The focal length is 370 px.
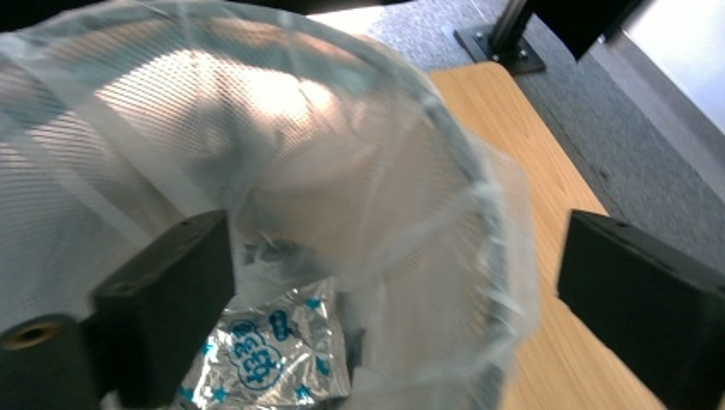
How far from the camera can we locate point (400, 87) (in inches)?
6.98

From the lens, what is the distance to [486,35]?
5.415ft

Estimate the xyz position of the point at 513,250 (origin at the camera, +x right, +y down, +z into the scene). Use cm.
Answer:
(5.6, 1.7, 13.6)

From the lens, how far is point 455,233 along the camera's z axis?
16.4 centimetres

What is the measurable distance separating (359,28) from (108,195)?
1.61m

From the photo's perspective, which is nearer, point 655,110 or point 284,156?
point 284,156

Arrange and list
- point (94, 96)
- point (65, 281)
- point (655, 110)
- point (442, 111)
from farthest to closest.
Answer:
point (655, 110) > point (65, 281) > point (94, 96) > point (442, 111)

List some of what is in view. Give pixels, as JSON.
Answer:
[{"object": "foil packet", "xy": [257, 359]}]

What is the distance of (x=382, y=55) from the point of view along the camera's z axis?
6.94 inches

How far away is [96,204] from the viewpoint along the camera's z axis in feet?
0.70

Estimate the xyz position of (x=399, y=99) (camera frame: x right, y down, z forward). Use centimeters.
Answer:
(1.8, -5.1, 18.3)

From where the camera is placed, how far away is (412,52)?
5.212 feet

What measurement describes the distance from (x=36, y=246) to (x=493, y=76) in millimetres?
592

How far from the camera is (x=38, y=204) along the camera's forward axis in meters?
0.19

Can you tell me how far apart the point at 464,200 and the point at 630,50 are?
201.7cm

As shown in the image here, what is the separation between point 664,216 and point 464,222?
1.51 m

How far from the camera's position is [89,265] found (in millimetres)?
224

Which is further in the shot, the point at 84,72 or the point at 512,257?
the point at 84,72
